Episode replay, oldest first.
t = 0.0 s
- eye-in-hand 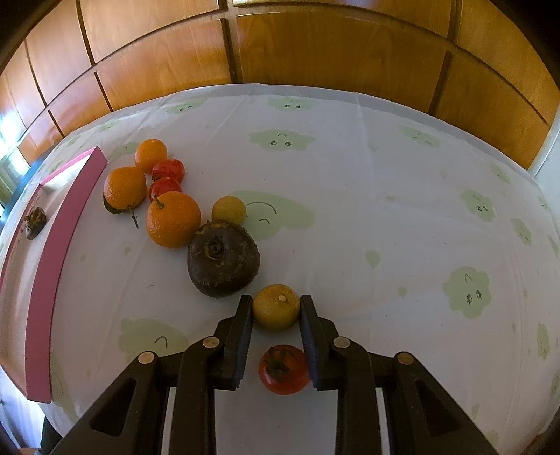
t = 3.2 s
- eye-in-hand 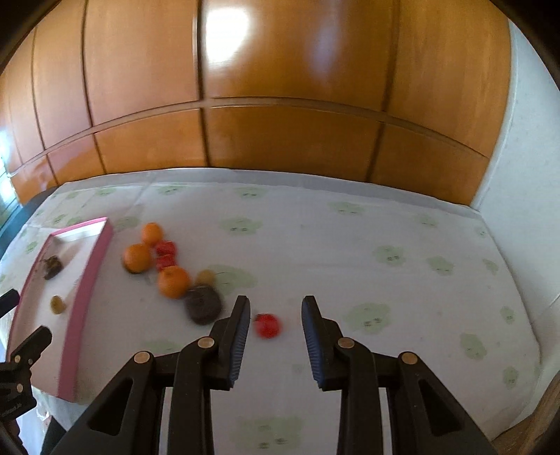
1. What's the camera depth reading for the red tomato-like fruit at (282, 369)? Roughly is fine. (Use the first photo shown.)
It's 4 in away.
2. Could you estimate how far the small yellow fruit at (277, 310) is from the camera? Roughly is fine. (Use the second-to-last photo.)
4 in from the camera.
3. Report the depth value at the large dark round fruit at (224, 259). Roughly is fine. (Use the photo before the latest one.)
5 in.
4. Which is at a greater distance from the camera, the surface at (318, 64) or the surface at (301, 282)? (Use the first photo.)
The surface at (318, 64), I'd say.
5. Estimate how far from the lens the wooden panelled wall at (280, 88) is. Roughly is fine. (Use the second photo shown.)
The depth is 14 in.
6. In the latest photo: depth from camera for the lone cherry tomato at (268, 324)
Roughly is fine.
The camera is 8 in from the lone cherry tomato at (268, 324).
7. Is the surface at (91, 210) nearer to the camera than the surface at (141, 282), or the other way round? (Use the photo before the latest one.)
The surface at (141, 282) sits closer.
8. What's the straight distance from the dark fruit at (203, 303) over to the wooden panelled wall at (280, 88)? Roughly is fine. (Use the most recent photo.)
Straight line: 16 in.
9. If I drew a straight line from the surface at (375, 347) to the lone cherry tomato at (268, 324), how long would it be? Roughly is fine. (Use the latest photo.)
Roughly 5 in in a straight line.
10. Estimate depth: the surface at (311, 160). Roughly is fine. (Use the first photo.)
That's 7 in.
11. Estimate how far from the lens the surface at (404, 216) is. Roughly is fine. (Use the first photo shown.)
It's 6 in away.
